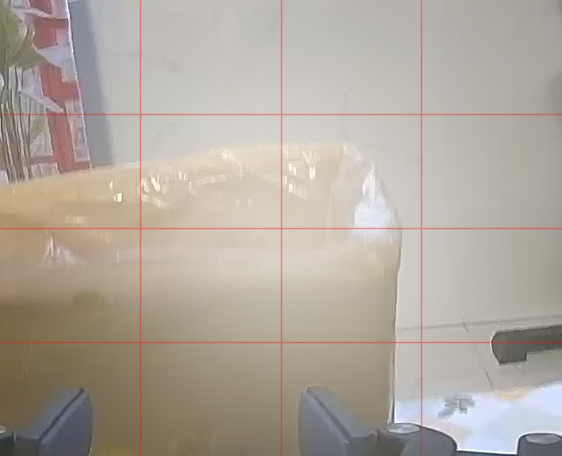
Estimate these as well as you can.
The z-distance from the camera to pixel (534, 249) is 1.7m.
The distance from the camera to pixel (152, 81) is 1.7m.
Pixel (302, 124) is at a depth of 1.7m.
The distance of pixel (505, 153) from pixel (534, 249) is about 0.3m.
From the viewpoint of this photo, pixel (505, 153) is 1.7m away.
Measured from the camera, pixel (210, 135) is 1.7m away.
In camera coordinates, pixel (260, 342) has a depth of 0.2m.
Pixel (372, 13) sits 1.6m from the camera.
